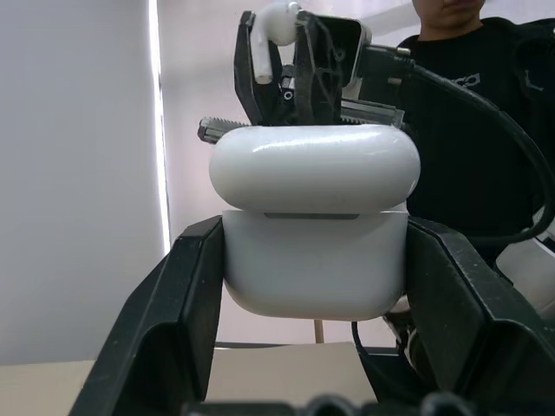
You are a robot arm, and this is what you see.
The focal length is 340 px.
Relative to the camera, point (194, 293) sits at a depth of 6 centimetres.
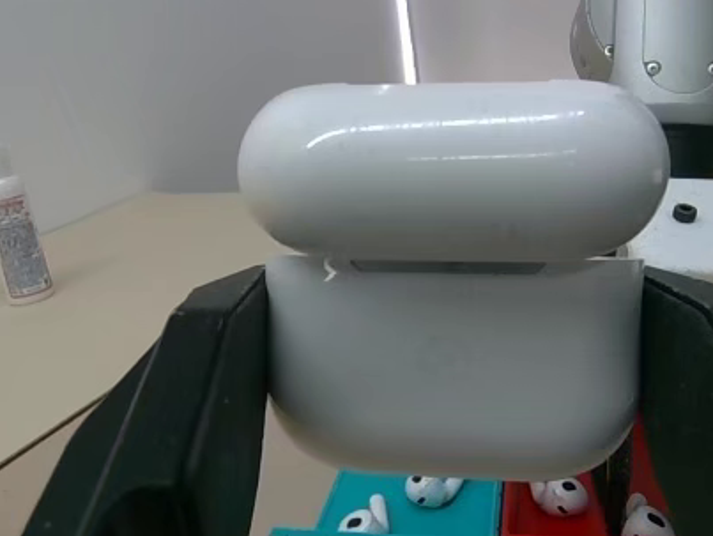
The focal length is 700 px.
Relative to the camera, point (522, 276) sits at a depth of 9 centimetres.
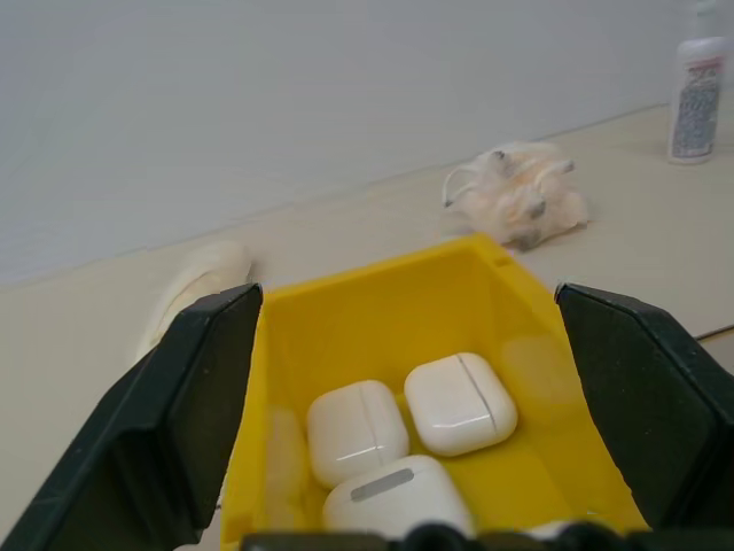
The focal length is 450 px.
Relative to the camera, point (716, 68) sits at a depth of 38 centimetres.
